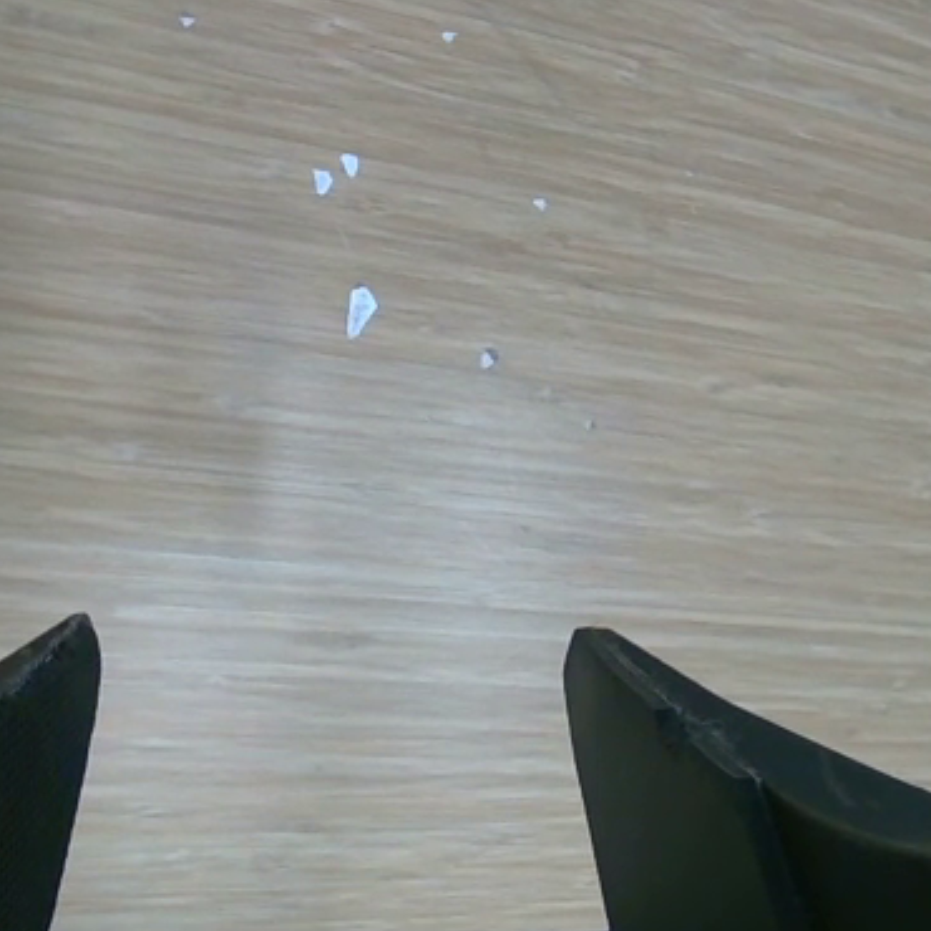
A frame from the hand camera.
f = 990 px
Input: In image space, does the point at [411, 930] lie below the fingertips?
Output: yes
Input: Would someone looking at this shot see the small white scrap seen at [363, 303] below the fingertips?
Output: no
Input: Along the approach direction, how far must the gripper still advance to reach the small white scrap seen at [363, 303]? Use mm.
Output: 175
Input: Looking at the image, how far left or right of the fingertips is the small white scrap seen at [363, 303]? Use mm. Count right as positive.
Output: 5
